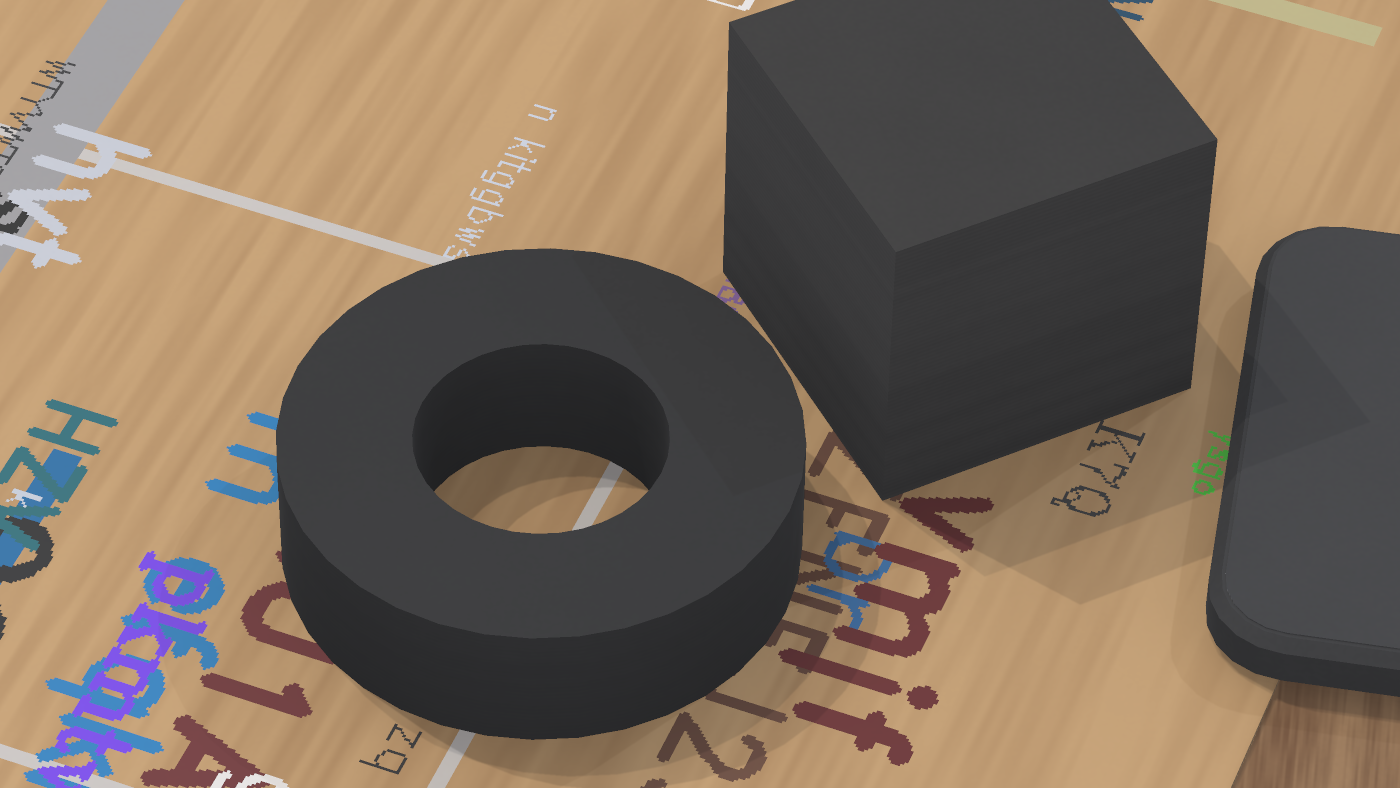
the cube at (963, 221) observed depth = 74.0 centimeters
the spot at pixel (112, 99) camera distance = 81.7 centimeters
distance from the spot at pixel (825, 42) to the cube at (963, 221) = 3.6 centimeters
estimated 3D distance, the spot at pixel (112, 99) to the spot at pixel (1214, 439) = 15.8 centimeters
